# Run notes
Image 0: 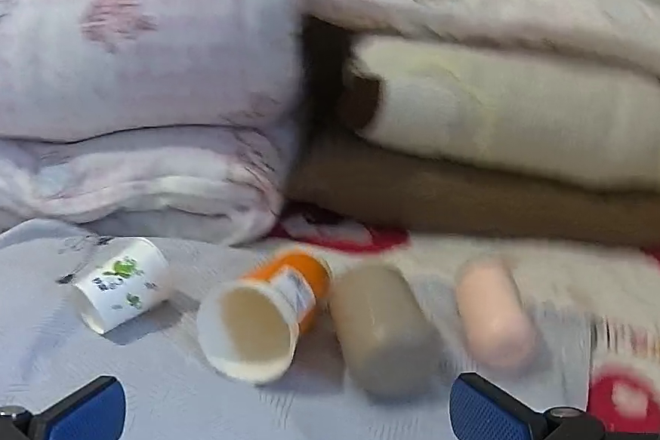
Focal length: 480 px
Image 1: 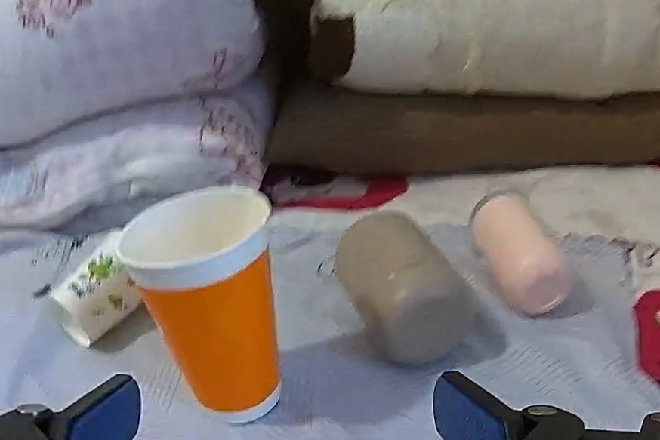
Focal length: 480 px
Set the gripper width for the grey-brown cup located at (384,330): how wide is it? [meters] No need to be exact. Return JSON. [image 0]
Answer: {"value_m": 0.07}
